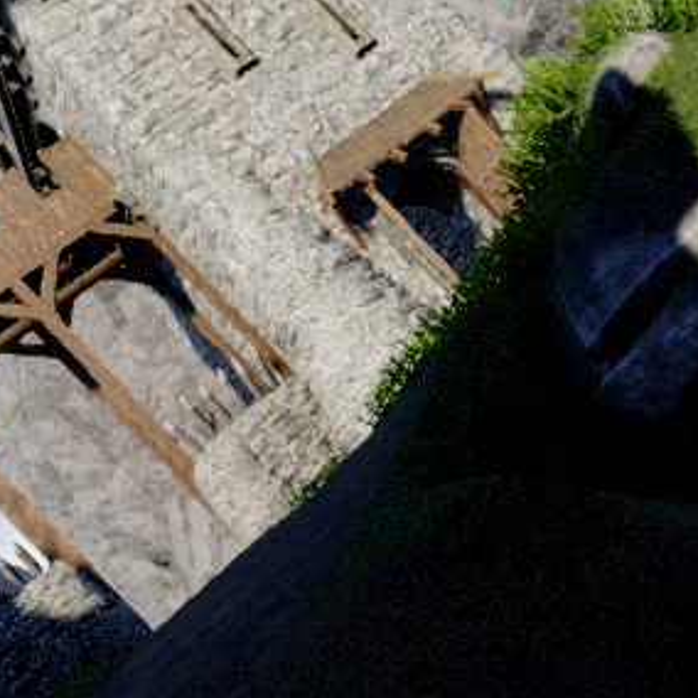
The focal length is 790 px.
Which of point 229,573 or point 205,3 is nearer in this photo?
point 229,573

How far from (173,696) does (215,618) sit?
2.76 metres

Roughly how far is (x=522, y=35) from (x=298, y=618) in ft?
102

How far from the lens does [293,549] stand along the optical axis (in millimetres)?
9252

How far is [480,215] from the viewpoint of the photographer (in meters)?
23.2

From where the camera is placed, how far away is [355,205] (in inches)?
845

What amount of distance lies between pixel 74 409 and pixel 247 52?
134 feet

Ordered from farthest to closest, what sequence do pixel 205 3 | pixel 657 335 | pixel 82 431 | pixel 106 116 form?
pixel 82 431
pixel 205 3
pixel 106 116
pixel 657 335

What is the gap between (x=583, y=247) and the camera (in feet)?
22.2

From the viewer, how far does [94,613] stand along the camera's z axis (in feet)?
60.6

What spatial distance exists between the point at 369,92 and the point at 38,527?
14.4m

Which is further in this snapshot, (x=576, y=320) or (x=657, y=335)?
(x=576, y=320)

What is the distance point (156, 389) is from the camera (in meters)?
50.5

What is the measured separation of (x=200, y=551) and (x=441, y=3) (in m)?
39.5

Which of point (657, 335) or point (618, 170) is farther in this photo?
point (618, 170)

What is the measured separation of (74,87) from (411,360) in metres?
11.6

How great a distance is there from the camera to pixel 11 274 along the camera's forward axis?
72.9 feet

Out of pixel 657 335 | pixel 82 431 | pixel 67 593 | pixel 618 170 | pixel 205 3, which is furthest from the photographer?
pixel 82 431

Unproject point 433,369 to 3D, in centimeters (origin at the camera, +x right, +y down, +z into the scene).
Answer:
(94, 30, 884)

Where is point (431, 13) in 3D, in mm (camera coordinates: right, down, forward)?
(2329, -9013, 24279)

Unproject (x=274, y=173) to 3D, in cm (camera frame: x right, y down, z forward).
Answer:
(-189, -420, 2134)

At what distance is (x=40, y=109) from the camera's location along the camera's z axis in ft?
80.8

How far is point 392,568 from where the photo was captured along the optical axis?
482cm
